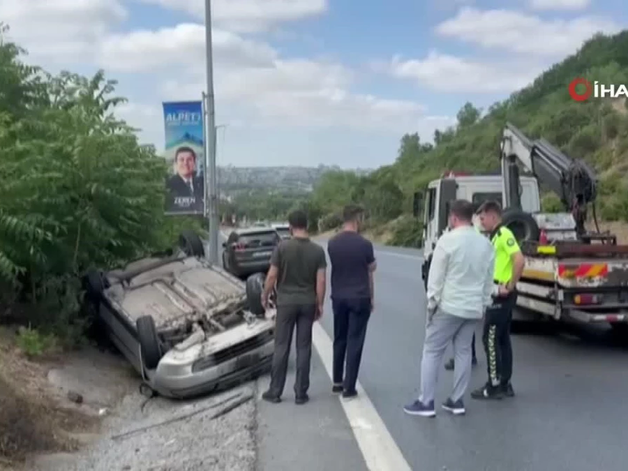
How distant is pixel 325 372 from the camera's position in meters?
11.4

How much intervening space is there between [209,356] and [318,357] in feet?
7.82

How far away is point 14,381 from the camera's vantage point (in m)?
9.53

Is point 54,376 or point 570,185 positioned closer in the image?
point 54,376

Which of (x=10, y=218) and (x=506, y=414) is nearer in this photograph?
(x=506, y=414)

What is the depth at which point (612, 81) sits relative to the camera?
62.6m

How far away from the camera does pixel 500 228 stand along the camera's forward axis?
10081 millimetres

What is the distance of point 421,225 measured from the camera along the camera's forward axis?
19.5 m

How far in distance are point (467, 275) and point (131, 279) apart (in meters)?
6.47

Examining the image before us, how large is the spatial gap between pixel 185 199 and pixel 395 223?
2091 inches

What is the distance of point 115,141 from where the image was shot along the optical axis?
1338 cm

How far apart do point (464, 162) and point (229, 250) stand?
5204 centimetres

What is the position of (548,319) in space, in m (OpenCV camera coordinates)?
(3.31, 1.20, 13.98)

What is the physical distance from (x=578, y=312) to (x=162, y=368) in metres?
5.07

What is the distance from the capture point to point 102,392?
36.8 ft

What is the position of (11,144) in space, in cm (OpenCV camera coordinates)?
(-376, -113, 1224)

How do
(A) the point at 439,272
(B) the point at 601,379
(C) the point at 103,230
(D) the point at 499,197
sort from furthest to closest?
1. (D) the point at 499,197
2. (C) the point at 103,230
3. (B) the point at 601,379
4. (A) the point at 439,272

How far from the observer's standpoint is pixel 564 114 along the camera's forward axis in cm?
6247

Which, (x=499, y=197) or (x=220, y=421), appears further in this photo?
(x=499, y=197)

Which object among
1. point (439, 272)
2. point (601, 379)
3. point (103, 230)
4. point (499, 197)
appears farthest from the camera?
point (499, 197)

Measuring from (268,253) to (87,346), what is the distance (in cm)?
1291

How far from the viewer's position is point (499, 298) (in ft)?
31.4

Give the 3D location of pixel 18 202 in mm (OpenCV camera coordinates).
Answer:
(-3524, -399, 11738)
